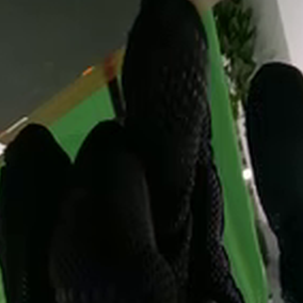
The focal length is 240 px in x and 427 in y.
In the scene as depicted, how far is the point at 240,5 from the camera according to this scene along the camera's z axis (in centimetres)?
249.5

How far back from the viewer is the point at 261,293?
140.1 centimetres

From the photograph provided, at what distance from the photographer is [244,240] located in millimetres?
1404

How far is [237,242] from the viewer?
1.403m

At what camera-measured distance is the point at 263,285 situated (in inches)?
55.26

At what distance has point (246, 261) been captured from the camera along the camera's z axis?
140.1 centimetres

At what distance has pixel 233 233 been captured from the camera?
1405mm

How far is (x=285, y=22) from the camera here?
7.474 feet

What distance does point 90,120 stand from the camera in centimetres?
119.5
